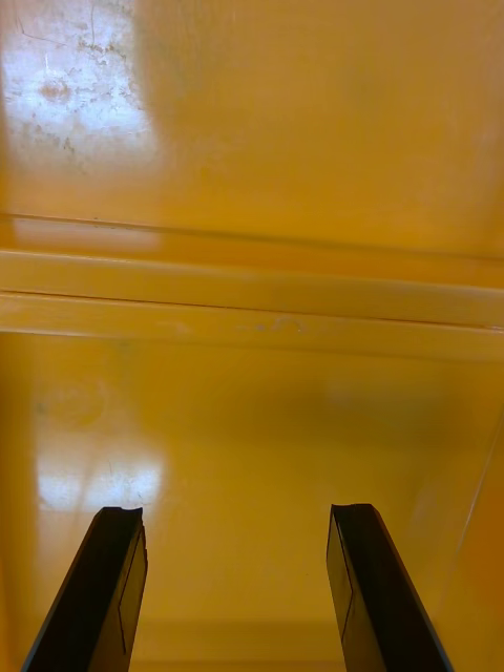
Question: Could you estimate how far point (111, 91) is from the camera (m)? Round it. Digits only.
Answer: 0.18

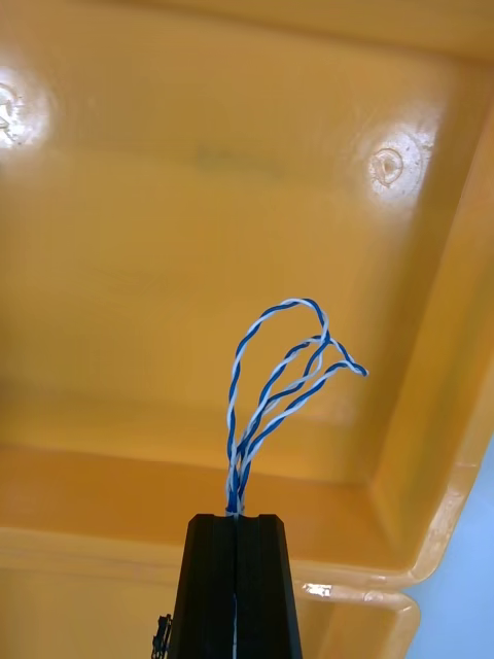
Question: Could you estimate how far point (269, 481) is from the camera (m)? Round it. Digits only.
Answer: 0.29

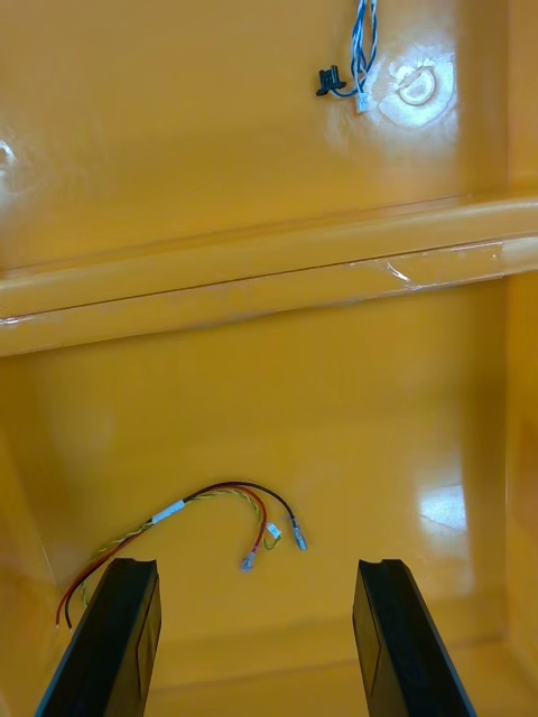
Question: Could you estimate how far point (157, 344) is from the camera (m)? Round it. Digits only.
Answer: 0.25

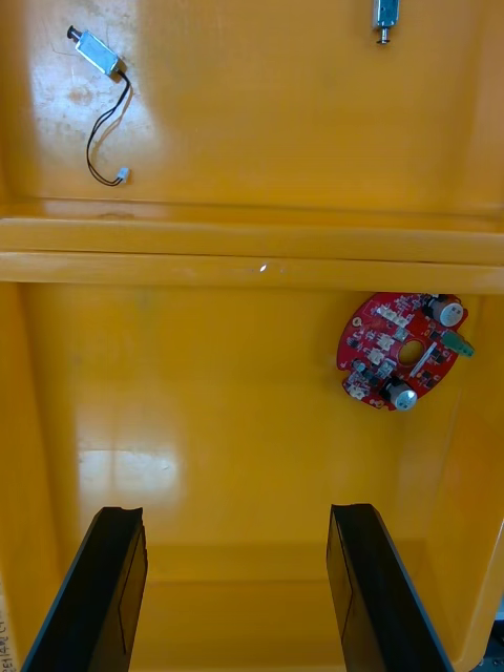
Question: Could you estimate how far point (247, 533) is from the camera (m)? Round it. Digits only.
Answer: 0.33

